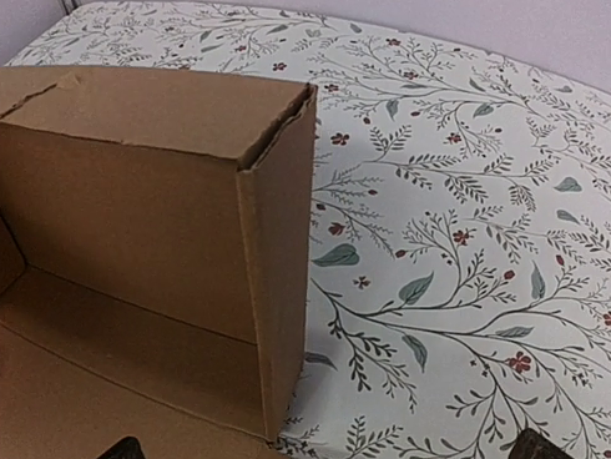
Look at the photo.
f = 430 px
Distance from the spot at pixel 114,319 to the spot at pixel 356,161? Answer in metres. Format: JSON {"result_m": 0.236}
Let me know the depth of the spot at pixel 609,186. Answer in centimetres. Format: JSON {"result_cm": 33.5}
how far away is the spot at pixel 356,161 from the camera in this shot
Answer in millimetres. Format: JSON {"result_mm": 364}
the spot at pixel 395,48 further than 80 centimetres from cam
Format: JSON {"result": false}
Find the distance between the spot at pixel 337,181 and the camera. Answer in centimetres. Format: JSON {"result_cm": 35.2}
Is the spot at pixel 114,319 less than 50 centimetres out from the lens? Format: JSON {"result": true}
